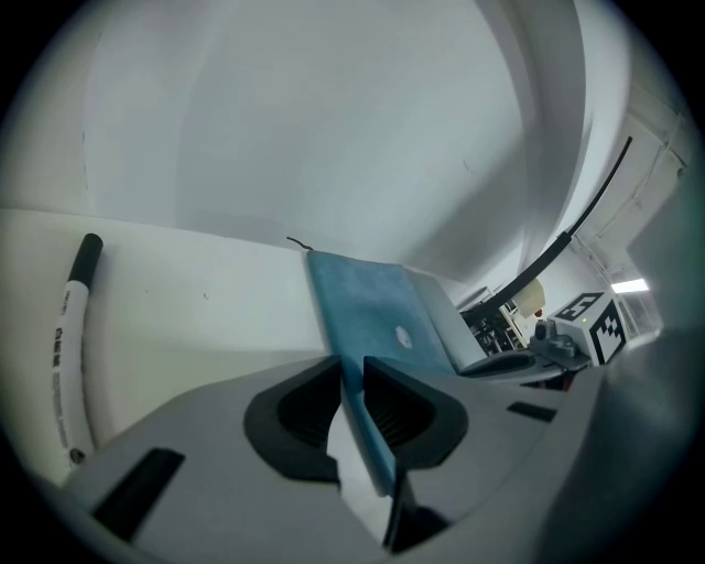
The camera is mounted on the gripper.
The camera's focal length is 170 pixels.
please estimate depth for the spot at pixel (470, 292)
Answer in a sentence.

The spot at pixel (470, 292) has a depth from the camera of 157.8cm.

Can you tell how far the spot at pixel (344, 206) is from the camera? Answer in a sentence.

The spot at pixel (344, 206) appears at a camera distance of 35.7cm.

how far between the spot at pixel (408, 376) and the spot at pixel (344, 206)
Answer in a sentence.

The straight-line distance between the spot at pixel (408, 376) and the spot at pixel (344, 206) is 35.9cm.

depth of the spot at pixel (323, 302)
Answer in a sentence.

The spot at pixel (323, 302) sits 13.9cm from the camera.

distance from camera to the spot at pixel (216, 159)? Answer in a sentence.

The range from the camera to the spot at pixel (216, 159) is 18.2cm.

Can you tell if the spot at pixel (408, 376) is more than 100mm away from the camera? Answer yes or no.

no

